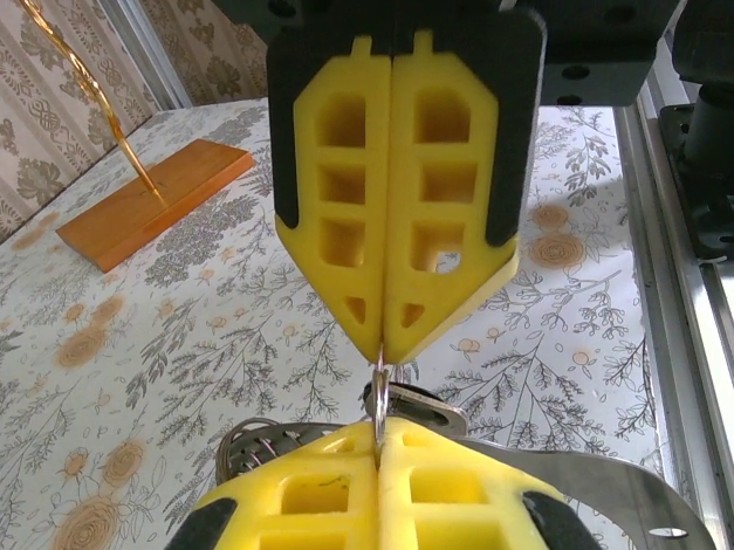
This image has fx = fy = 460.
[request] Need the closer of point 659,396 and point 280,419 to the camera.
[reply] Point 659,396
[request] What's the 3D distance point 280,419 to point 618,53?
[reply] 264 mm
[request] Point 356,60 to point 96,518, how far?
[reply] 312 mm
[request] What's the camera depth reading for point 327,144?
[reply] 93 mm
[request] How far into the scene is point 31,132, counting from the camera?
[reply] 621 mm
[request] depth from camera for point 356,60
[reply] 84 mm
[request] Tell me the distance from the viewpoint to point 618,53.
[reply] 104 mm
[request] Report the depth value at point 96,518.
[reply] 274 mm
